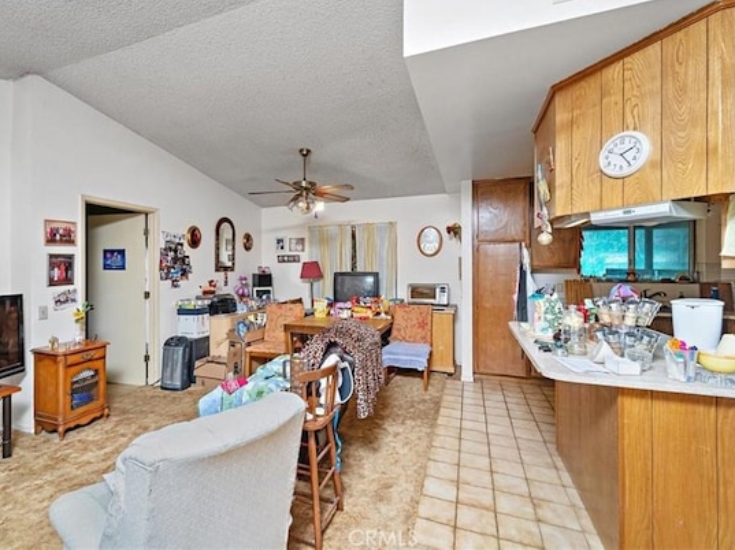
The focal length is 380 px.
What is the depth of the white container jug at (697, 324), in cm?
156.0
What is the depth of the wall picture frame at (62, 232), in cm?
334.6
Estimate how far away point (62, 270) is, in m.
3.357
